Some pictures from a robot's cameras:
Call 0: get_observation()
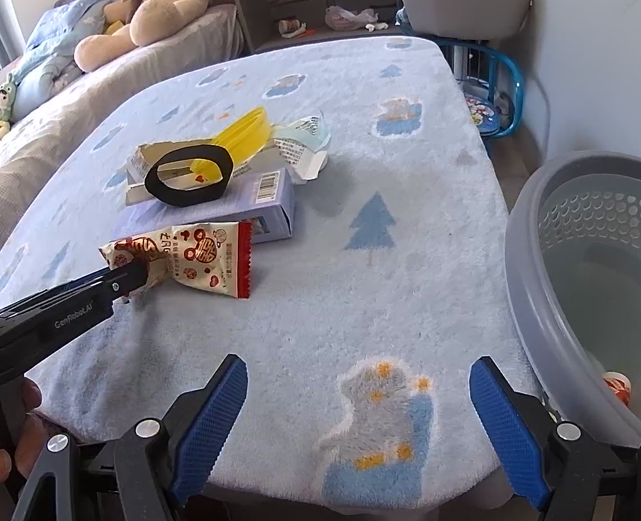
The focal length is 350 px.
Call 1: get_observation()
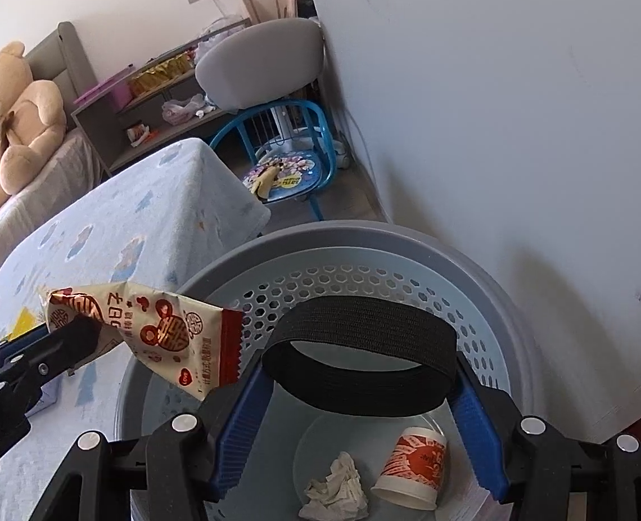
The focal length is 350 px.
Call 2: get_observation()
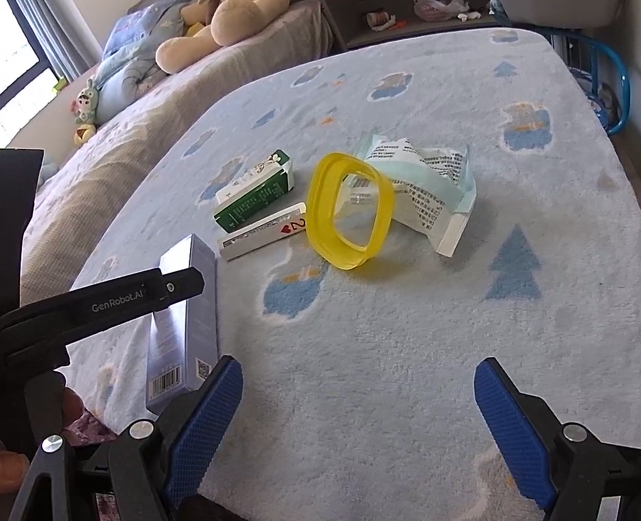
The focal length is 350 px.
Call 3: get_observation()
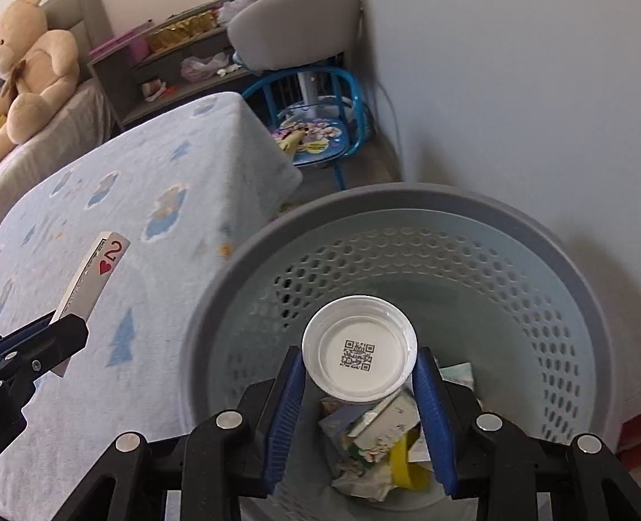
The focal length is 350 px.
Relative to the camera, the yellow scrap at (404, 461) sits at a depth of 0.288 meters.
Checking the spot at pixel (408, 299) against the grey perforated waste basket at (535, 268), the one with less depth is the grey perforated waste basket at (535, 268).
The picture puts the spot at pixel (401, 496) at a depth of 0.308 meters.
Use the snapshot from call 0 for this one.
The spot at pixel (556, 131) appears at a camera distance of 0.661 meters.
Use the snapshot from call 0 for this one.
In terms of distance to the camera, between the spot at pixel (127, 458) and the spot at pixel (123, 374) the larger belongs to the spot at pixel (123, 374).
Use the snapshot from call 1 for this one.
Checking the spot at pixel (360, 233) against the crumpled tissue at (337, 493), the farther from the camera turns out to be the crumpled tissue at (337, 493).
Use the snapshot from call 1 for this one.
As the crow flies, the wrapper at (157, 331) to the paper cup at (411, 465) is 0.280 meters.
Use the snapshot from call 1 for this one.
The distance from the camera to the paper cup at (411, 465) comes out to 0.288 meters.
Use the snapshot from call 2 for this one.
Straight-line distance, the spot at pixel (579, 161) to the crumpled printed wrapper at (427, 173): 0.132 meters.
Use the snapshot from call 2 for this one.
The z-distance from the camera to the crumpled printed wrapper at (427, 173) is 0.196 meters.
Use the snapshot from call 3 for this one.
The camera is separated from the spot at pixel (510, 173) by 0.351 meters.
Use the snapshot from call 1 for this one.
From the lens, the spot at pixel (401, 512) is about 0.297 meters away.
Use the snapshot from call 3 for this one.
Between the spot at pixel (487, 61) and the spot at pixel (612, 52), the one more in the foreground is the spot at pixel (612, 52).
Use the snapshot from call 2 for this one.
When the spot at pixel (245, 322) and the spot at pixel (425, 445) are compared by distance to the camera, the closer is the spot at pixel (425, 445).
